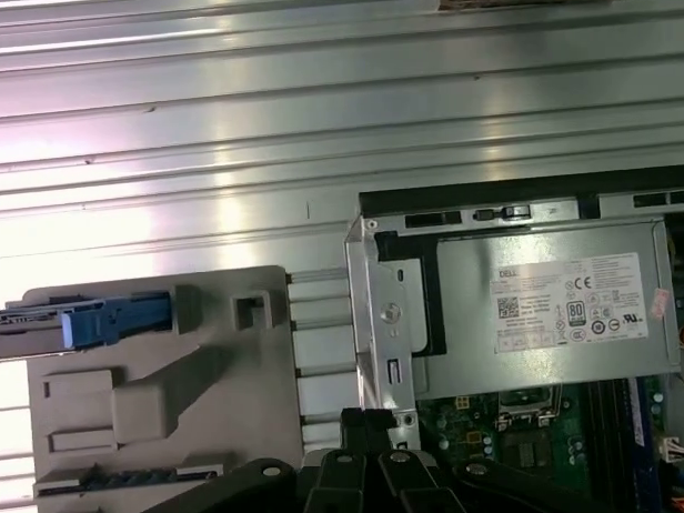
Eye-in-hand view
<question>From the camera, how far is pixel (31, 384)? (Unit: centimetres)</question>
<answer>About 35.0 cm.</answer>
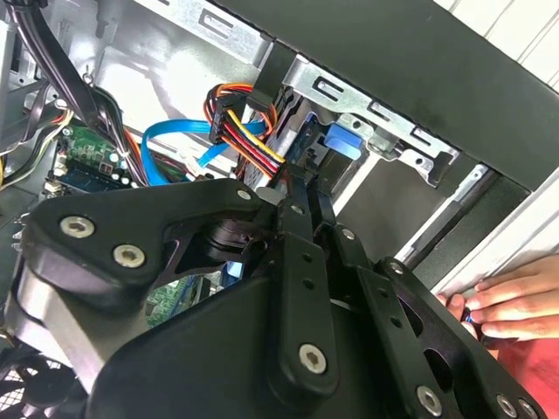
<question>From the camera, how far is pixel (546, 293)? (Unit: centimetres)</question>
<answer>About 37.0 cm.</answer>
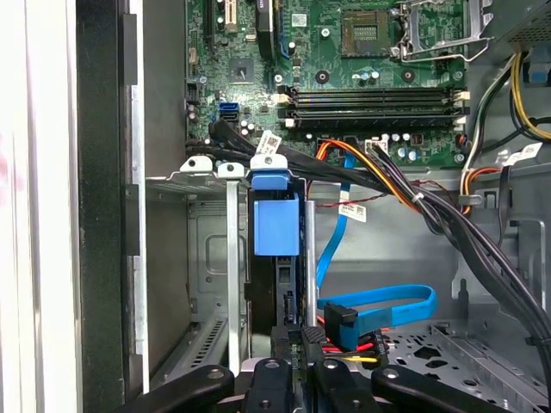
<question>From the camera, how far is pixel (400, 275)? (Unit: centimetres)</question>
<answer>About 32.0 cm.</answer>
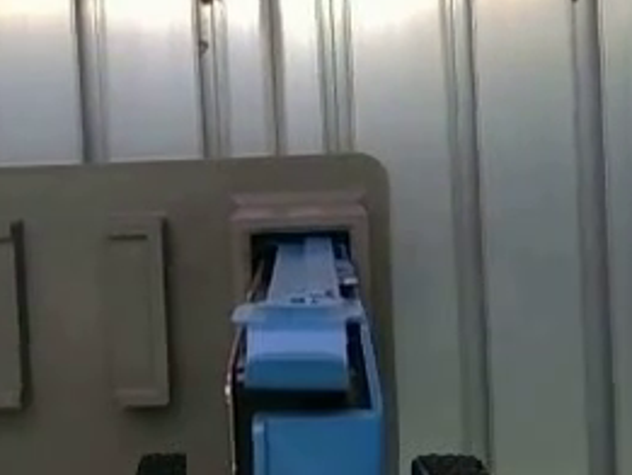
<question>From the camera, how far is pixel (408, 197)? (Unit: centimetres)</question>
<answer>About 31.2 cm.</answer>
